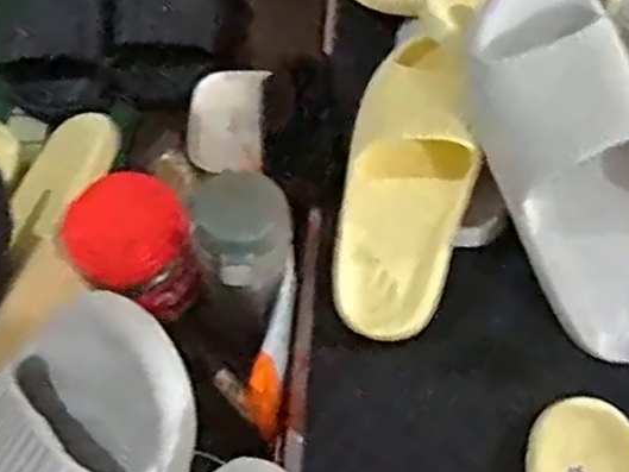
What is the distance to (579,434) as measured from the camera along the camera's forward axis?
550 millimetres

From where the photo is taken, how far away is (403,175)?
607 mm

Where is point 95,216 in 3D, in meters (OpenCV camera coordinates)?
(-0.162, -0.018, 0.641)

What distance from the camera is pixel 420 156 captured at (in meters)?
0.603

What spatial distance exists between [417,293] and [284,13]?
1.409 ft

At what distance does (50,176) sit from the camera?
2.360 ft

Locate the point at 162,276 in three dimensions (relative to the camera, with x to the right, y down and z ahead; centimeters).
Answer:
(-11.5, 2.8, 66.1)

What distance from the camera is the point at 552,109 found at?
1.760ft

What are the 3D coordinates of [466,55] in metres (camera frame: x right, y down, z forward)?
(0.114, -0.135, 0.576)

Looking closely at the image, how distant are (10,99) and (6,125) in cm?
4.5

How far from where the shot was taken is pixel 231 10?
889 millimetres

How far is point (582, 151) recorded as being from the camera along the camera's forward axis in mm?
532

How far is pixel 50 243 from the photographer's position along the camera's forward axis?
67.2cm

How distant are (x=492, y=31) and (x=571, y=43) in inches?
2.56

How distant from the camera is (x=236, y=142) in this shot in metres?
0.762

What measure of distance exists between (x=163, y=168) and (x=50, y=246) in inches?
6.07

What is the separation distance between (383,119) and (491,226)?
0.390 ft
